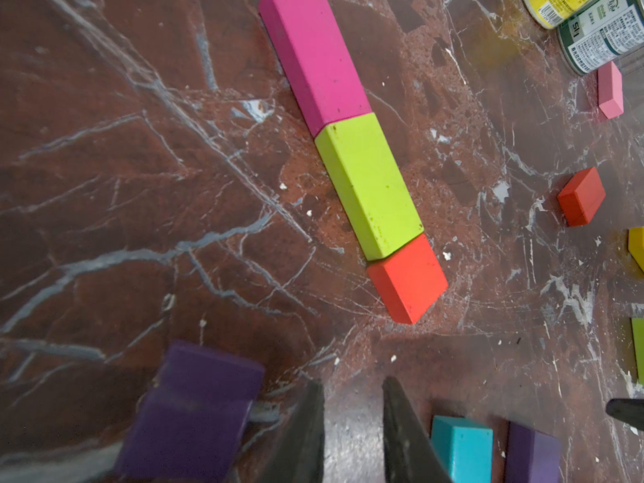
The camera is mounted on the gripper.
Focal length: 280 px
<question>The magenta block @ column 300, row 22, relative to the gripper: left side or right side?</question>
<answer>left</answer>
<question>The yellow block @ column 643, row 249, relative to the gripper: left side or right side?</question>
<answer>right</answer>
<question>The red block @ column 406, row 276, relative to the gripper: left side or right side?</question>
<answer>right</answer>
<question>how to center the jaws on the lime green block @ column 352, row 144? left or right, up or down, how much
(Unit: centimetres) No need to be exact. Leave out the unit. Count left and up as positive.</question>
<answer>[0, 7]</answer>
<question>how far ahead of the gripper tips is the lime green block @ column 352, row 144 along its axis
(Unit: centimetres) No need to be exact. Leave out the unit.</question>
<answer>6</answer>
